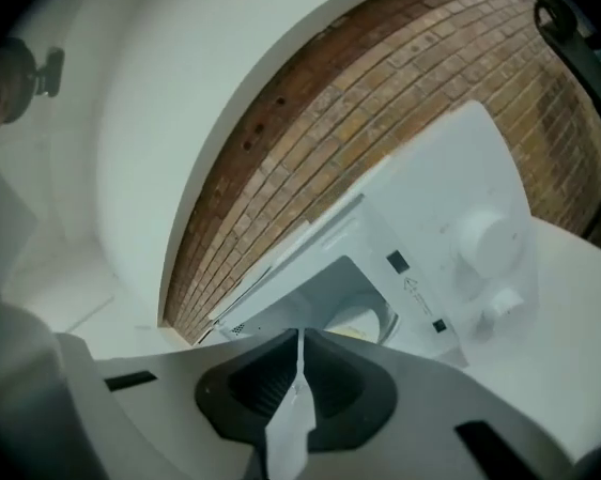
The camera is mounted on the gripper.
(1) Pixel <256, 106> and the spot near <353, 325>: which of them is farther from the lens?
Solution: Pixel <256, 106>
(2) is pixel <251, 111> behind pixel <197, 204> depth-wise
(Y/N)
Solution: N
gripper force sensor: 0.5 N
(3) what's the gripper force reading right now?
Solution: 0.5 N
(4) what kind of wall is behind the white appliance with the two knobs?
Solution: a brick wall
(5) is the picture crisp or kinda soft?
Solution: kinda soft and blurry
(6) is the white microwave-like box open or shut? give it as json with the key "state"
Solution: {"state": "open"}
